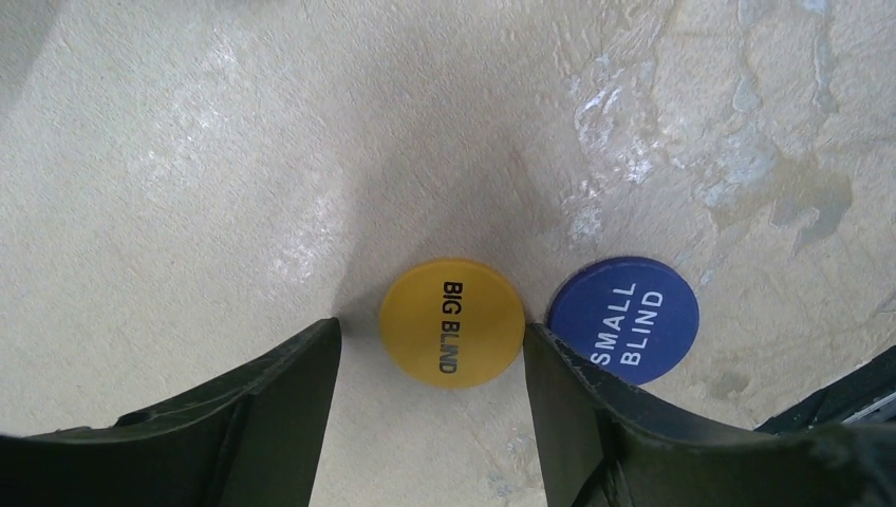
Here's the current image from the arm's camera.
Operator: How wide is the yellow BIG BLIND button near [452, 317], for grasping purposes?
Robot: about 4.7 cm
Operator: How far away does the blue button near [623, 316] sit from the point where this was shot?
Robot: about 14.6 cm
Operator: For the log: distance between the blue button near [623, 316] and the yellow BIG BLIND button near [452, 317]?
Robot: about 5.5 cm
